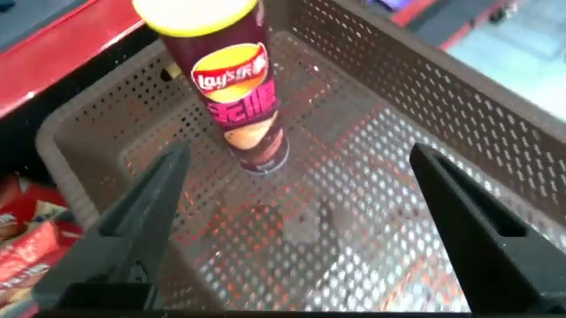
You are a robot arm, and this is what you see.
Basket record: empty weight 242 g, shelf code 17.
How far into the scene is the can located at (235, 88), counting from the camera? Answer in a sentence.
The image puts the can located at (235, 88) at a depth of 18.7 centimetres.
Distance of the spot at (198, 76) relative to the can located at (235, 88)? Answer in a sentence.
The 3D distance between the can located at (235, 88) and the spot at (198, 76) comes to 2.5 centimetres.
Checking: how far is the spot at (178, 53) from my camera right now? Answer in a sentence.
The camera is separated from the spot at (178, 53) by 15.7 centimetres.
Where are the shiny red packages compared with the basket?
They are next to the basket, on its left side.
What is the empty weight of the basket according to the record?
The basket's empty weight is 242 g.
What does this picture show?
A gripper reaches over a perforated brown basket with a tall snack canister standing in it, and some red packages lie off to the side.
